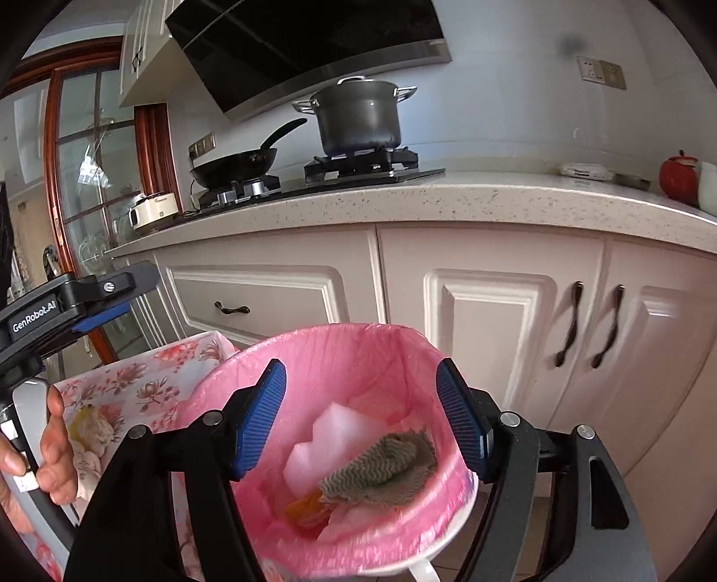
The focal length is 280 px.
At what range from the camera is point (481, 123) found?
2.120 ft

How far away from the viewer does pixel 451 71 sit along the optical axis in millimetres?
596

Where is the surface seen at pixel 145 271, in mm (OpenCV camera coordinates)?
(-130, -15, 129)

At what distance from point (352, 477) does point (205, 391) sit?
0.167 metres

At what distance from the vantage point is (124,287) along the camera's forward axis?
112 millimetres

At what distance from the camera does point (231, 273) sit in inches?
20.97

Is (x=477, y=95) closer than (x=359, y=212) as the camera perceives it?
No

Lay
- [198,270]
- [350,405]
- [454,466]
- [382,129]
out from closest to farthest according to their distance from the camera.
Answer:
[454,466] < [350,405] < [382,129] < [198,270]

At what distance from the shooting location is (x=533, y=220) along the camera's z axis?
0.232 metres

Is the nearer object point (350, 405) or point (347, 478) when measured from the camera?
point (347, 478)

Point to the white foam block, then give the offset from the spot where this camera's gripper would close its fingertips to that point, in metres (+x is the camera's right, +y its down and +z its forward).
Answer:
(331, 437), offset (-0.033, 0.123, 0.153)

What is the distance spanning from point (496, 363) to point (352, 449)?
0.234 m

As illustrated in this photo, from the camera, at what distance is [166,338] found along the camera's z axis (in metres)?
0.969

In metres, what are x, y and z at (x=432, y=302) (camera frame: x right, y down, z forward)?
(0.097, 0.009, 0.366)

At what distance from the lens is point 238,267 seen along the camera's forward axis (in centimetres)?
51.1

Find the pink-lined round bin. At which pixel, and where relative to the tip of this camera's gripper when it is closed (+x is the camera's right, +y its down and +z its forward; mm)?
[421,358], offset (54, 20, 113)

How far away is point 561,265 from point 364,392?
11.10 inches

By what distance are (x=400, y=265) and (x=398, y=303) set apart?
0.190 ft

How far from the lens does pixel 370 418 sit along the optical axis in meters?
0.303
